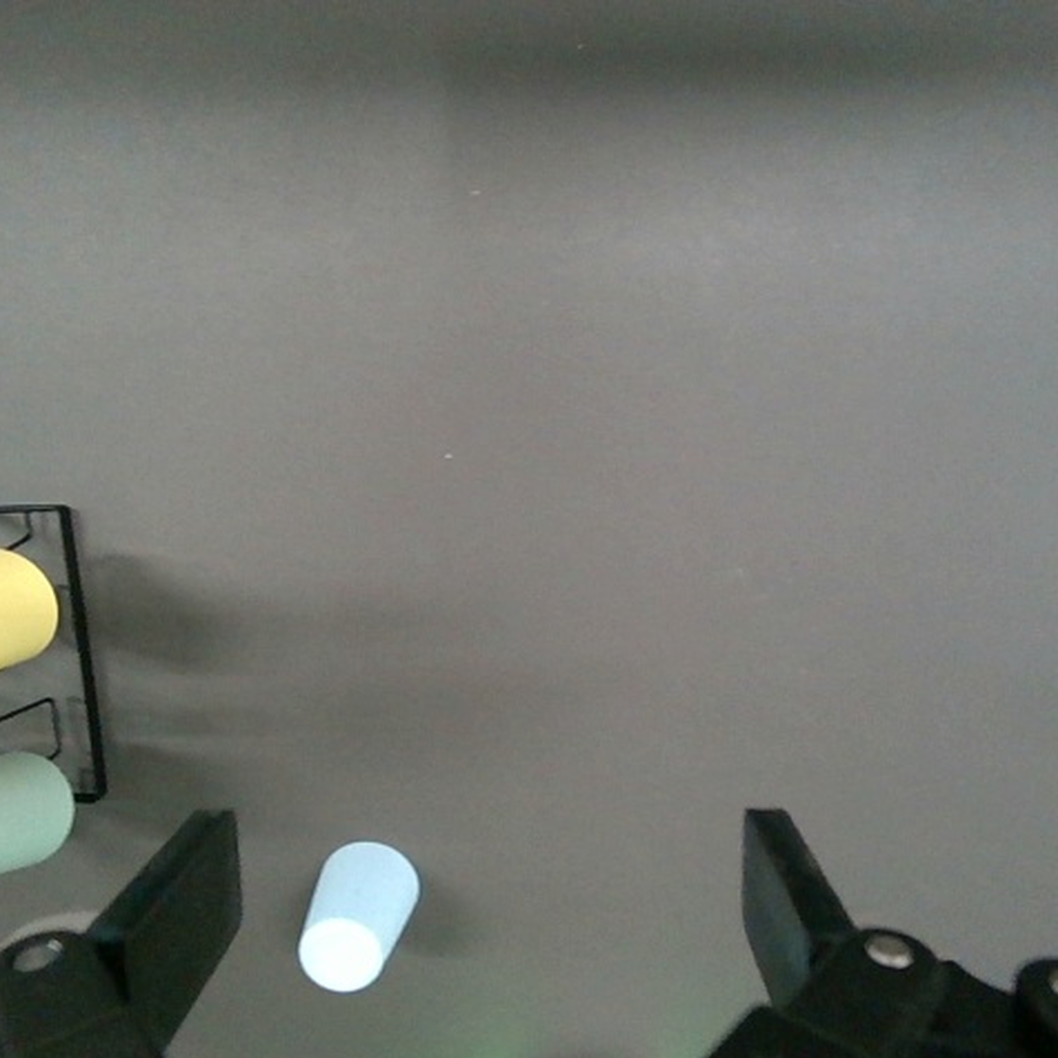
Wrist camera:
Measured side to side, is the blue cup larger than 3 centimetres?
Answer:
Yep
Report the depth value at the blue cup. Answer in cm.
Answer:
58.6 centimetres
